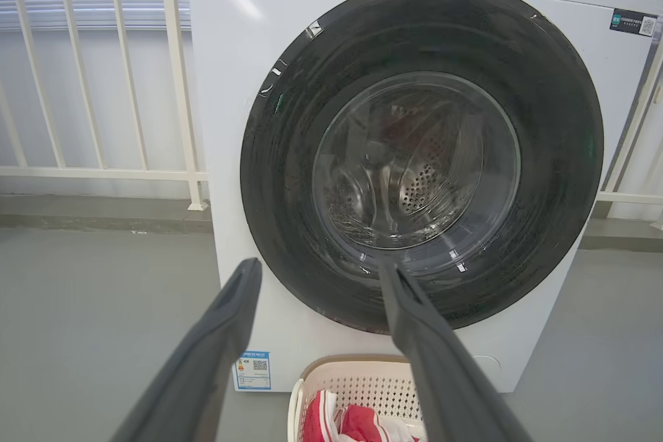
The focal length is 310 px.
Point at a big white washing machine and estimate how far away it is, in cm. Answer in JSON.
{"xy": [413, 115], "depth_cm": 41.2}
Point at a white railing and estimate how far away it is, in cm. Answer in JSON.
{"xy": [190, 176], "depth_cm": 120.9}
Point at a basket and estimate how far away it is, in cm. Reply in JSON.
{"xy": [369, 379], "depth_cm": 55.6}
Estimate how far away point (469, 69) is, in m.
0.35
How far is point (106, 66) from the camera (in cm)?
106.9
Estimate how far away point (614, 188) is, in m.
1.28
